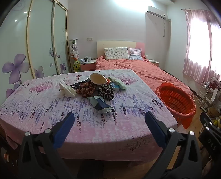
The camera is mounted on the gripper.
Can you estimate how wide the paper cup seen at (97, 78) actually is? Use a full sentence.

The physical width of the paper cup seen at (97, 78) comes out to 4.8 centimeters.

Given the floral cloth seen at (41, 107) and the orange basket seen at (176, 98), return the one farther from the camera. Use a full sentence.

Given the floral cloth seen at (41, 107) and the orange basket seen at (176, 98), the farther one from the lens is the orange basket.

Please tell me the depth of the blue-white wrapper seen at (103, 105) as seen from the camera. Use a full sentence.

Looking through the camera, the blue-white wrapper seen at (103, 105) is about 28.3 centimeters away.

